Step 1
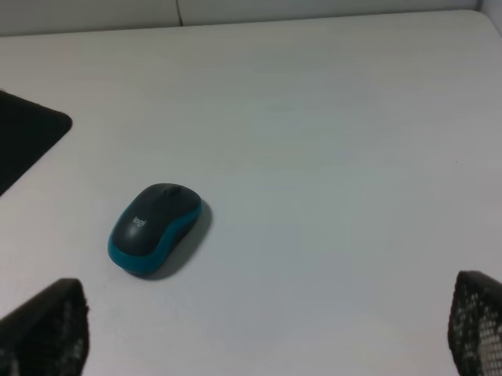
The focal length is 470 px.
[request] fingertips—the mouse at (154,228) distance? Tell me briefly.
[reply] About 29.2 centimeters straight-line.
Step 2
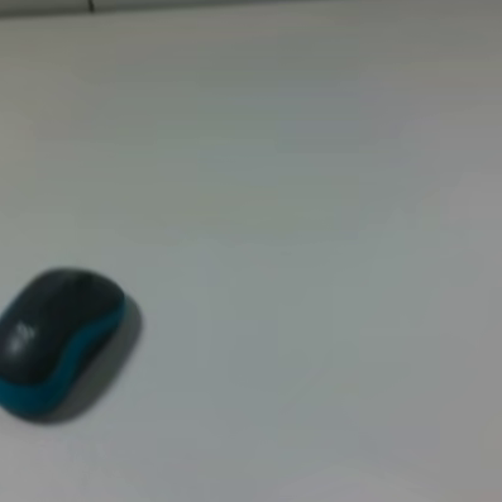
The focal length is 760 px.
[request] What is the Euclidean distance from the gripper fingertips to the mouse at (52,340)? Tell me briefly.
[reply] 29.3 centimeters from the fingertips.
